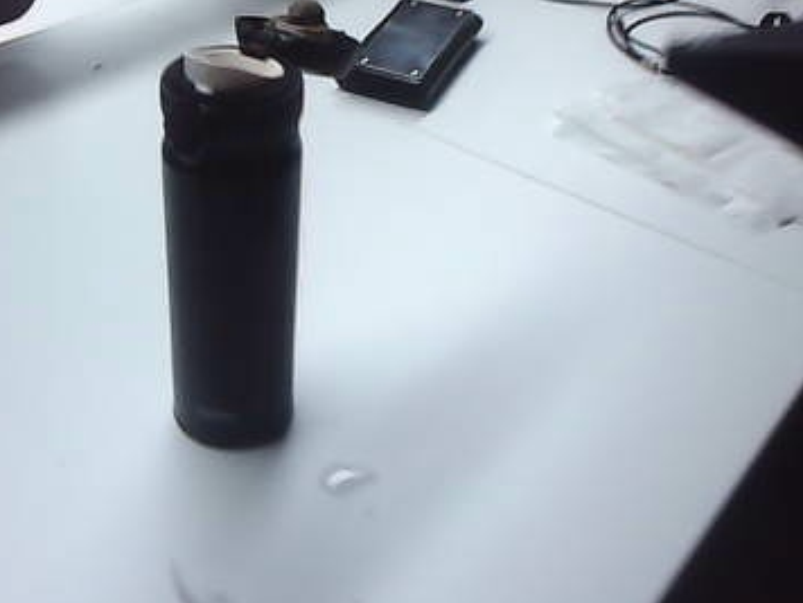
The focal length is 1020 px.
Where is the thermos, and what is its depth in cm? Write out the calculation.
Location: (231, 251)
Edge pixels: (165, 246), (298, 246)
Apparent span = 298 - 165 = 133 px
Actual span ~ 6.0 cm
Distance from the camera = focal length * actual span / apparent span = 1020 * 6.0 / 133 = 46.0 cm
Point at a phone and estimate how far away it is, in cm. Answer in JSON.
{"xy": [409, 44], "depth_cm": 87.9}
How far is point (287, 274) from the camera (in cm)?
48.1
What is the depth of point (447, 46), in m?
0.88
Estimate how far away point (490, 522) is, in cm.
50.3
